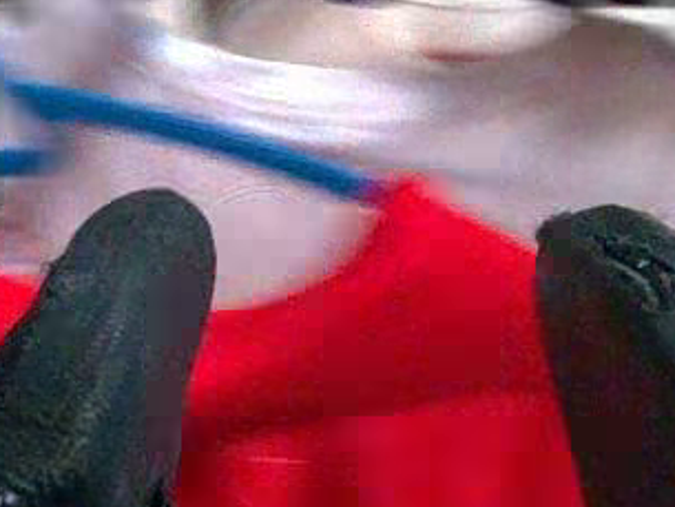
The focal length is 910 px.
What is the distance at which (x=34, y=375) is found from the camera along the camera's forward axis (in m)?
0.067

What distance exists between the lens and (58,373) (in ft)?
0.220

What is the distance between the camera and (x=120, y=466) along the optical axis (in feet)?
0.214

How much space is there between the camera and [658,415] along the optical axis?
0.235ft

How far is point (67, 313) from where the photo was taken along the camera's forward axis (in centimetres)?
7.2

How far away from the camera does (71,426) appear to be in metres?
0.063

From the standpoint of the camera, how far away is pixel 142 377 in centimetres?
7.1
